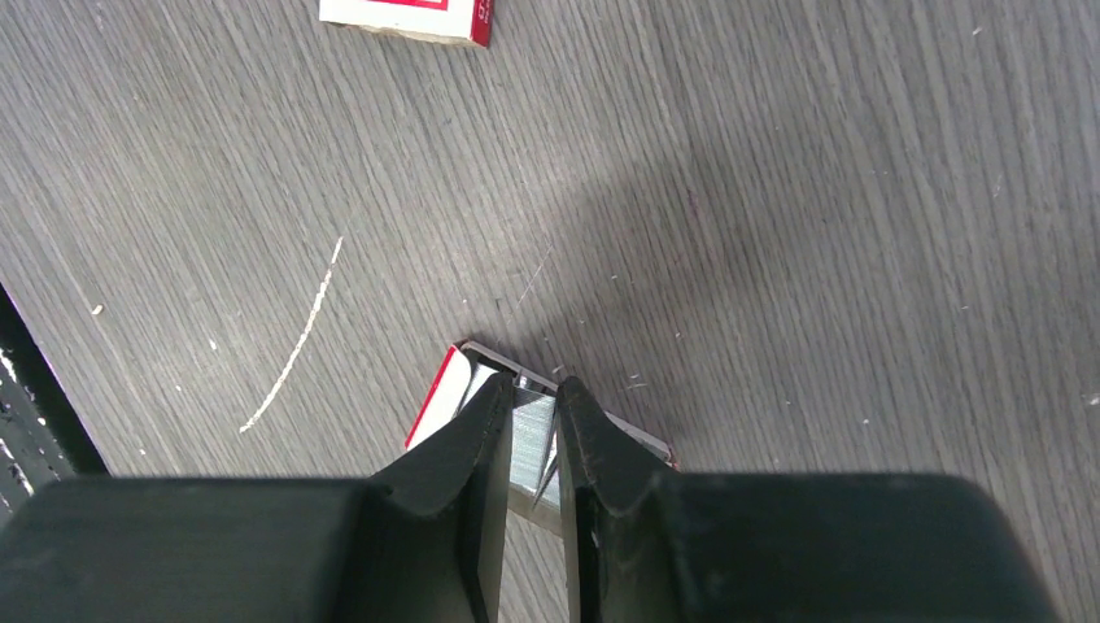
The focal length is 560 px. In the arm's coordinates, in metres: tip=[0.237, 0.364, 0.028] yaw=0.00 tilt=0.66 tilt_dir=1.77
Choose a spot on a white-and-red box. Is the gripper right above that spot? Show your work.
White-and-red box: pixel (463, 31)
Going straight down, the gripper lands at: (540, 369)
Offset right in the image ≈ -0.016 m
Offset up in the image ≈ 0.088 m
Image right, in the arm's axes = (cos(yaw), sin(yaw)) = (cos(0.00), sin(0.00)) = (1.000, 0.000)
Image up, in the arm's axes = (-sin(yaw), cos(yaw)) = (0.000, 1.000)
Move = offset right × image right + offset up × image up = -0.016 × (1.000, 0.000) + 0.088 × (0.000, 1.000) = (-0.016, 0.088) m
Target = tip + move = (0.237, 0.364) + (-0.016, 0.088) = (0.221, 0.452) m
Length of the move = √((-0.016)² + 0.088²) = 0.089 m
Lined up (within 0.02 m)? 0.089 ≥ 0.02, so no
